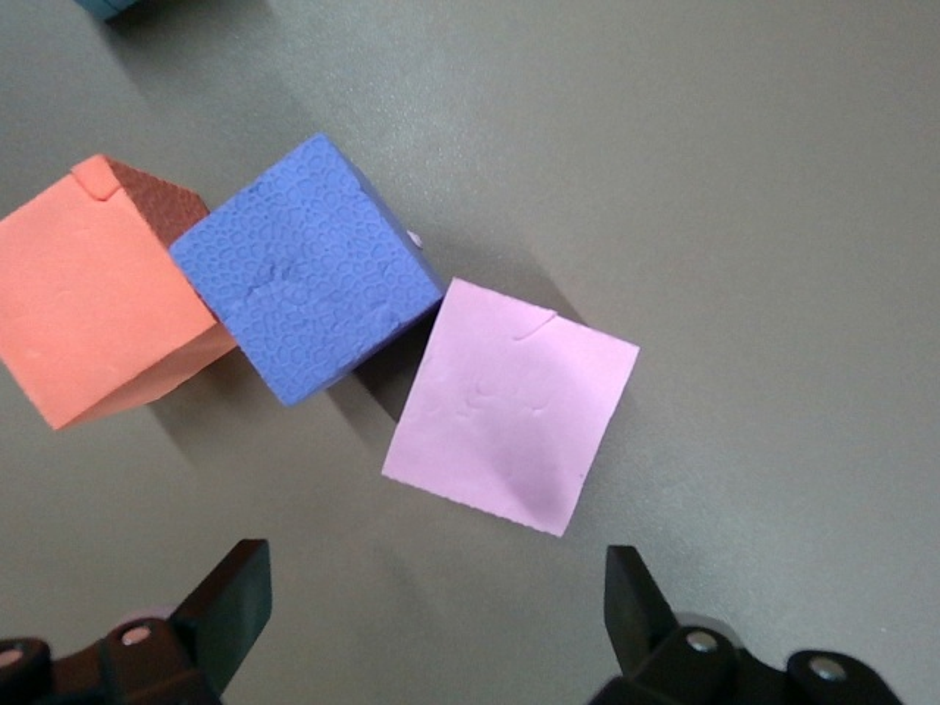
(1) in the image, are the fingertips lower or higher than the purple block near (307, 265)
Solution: lower
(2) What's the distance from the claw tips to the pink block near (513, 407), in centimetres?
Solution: 5.3
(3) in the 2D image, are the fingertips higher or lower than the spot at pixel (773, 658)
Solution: higher
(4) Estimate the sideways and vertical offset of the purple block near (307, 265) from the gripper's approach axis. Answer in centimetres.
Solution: left 3.8 and up 8.9
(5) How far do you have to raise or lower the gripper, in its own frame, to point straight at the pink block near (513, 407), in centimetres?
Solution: up 4.7
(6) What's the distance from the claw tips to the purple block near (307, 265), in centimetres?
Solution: 9.7
